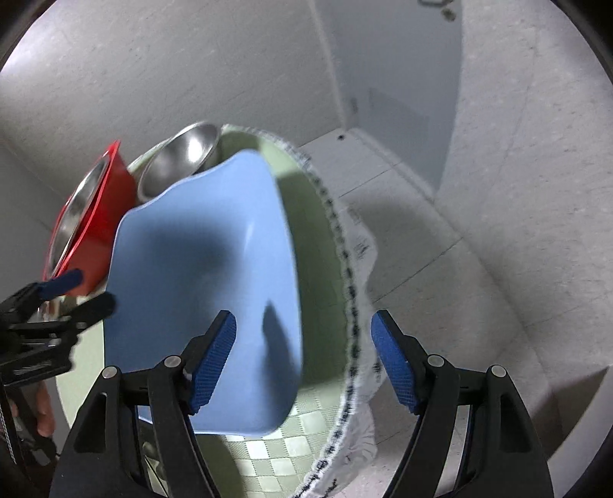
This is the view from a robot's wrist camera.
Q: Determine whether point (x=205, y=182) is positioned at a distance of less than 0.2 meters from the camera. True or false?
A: true
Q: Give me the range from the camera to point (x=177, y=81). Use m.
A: 0.883 meters
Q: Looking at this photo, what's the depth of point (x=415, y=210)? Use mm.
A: 1149 millimeters
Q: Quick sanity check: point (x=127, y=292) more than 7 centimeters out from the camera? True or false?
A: true
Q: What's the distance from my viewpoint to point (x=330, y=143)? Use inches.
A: 60.2 inches
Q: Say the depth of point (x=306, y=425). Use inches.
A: 4.2 inches
